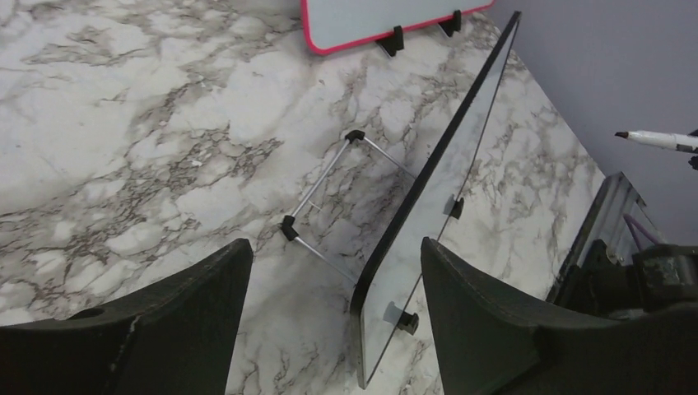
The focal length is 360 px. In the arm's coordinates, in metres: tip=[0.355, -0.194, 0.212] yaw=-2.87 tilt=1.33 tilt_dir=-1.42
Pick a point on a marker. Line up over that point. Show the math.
Marker: pixel (672, 141)
Spot straight below the gripper: (240, 308)
Offset right in the image: about 0.196 m
Offset up in the image: about 0.076 m
Image right, in the arm's axes = (cos(yaw), sin(yaw)) = (cos(-2.87), sin(-2.87)) = (-0.963, -0.268)
Image up, in the arm's axes = (-sin(yaw), cos(yaw)) = (0.268, -0.963)
Move = offset right * image right + offset up * image up = 0.196 * (-0.963, -0.268) + 0.076 * (0.268, -0.963) = (-0.168, -0.126) m
Target = tip + move = (0.355, -0.194) + (-0.168, -0.126) = (0.187, -0.320) m
Length of the move = sqrt((-0.168)^2 + (-0.126)^2) = 0.210 m
Already lined up (within 0.02 m)? 0.210 >= 0.02, so no
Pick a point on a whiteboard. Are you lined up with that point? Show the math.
Whiteboard: pixel (345, 24)
Spot straight below the gripper: (240, 308)
Offset right in the image: about 0.071 m
Offset up in the image: about 0.327 m
Image right, in the arm's axes = (cos(yaw), sin(yaw)) = (cos(-2.87), sin(-2.87)) = (-0.963, -0.268)
Image up, in the arm's axes = (-sin(yaw), cos(yaw)) = (0.268, -0.963)
Move = offset right * image right + offset up * image up = 0.071 * (-0.963, -0.268) + 0.327 * (0.268, -0.963) = (0.019, -0.334) m
Target = tip + move = (0.355, -0.194) + (0.019, -0.334) = (0.374, -0.528) m
Length of the move = sqrt(0.019^2 + (-0.334)^2) = 0.335 m
Lined up (within 0.02 m)? 0.335 >= 0.02, so no
